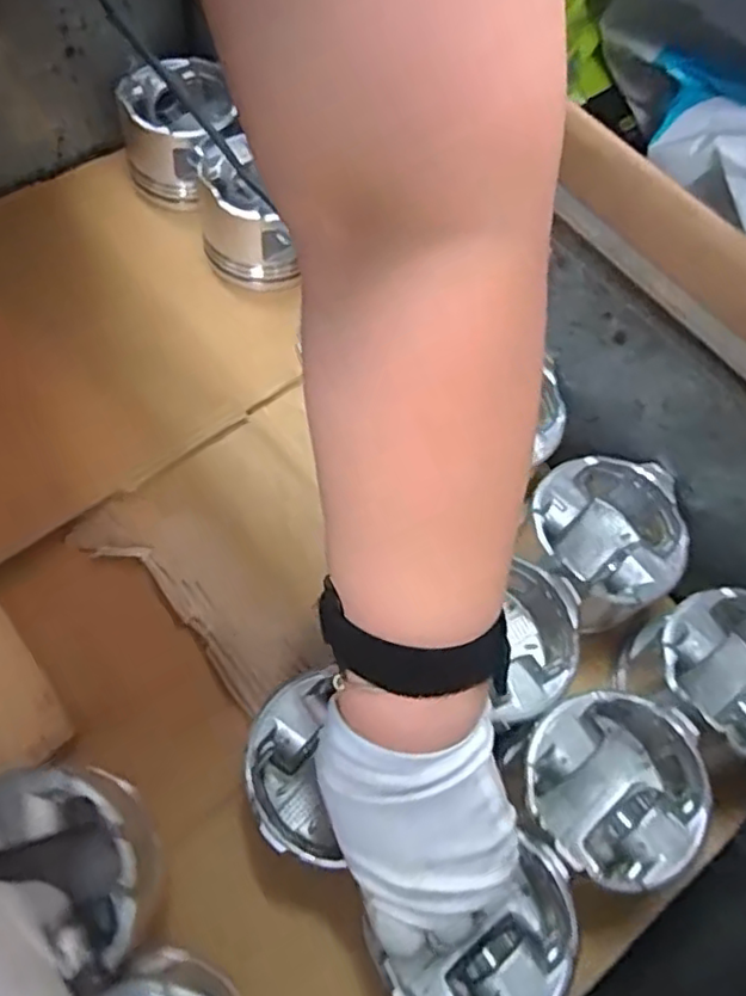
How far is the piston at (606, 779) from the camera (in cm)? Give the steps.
Opposite edges: (618, 692), (618, 892)
Physical span ≈ 11.4 cm
Apparent span = 892 − 692 = 200 px
Focal length ≈ 740 px
Distance from the camera = focal length × physical span ÷ apparent span = 740 × 11.4 ÷ 200 = 42.2 cm
